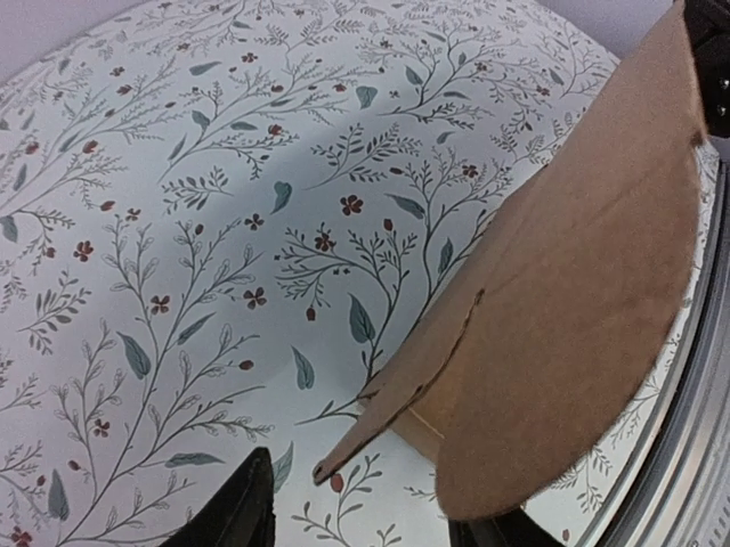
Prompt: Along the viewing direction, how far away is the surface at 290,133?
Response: about 11.5 inches

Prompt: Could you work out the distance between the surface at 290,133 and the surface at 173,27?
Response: about 9.3 inches

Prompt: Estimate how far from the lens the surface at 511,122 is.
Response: about 13.2 inches

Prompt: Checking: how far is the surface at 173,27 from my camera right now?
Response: about 13.8 inches

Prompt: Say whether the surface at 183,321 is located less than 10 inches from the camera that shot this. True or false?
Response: true

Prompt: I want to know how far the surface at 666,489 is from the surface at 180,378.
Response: about 14.1 inches

